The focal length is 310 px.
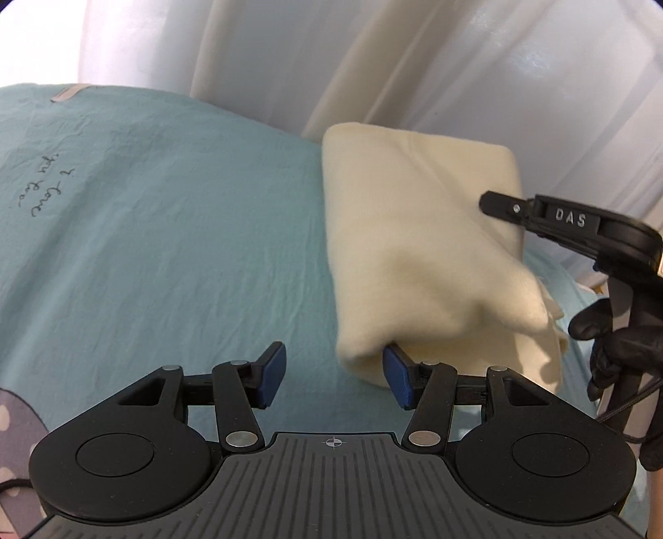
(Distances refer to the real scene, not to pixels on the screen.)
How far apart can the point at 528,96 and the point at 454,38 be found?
0.514 feet

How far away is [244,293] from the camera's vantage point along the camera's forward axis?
0.190m

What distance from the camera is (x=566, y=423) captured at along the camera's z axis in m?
0.055

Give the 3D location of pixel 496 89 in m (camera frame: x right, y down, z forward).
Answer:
(0.242, -0.276, 0.357)

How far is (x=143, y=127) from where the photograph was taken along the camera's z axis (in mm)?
253

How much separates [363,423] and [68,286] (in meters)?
0.197

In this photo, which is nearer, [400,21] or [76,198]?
[76,198]

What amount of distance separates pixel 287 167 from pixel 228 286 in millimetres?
161

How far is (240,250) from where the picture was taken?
21.0 centimetres

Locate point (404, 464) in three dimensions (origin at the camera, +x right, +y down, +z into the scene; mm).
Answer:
(14, 38, 53)

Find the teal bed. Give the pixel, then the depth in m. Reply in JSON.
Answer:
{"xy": [186, 232], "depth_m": 0.202}

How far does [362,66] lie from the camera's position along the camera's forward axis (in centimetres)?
30.6

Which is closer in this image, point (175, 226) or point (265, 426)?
point (265, 426)

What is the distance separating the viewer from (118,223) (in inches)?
7.14

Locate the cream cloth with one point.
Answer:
(419, 232)

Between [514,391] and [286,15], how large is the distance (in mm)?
406

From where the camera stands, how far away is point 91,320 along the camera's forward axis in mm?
136

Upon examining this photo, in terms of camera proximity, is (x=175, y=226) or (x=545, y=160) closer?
(x=175, y=226)

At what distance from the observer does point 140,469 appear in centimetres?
4.4
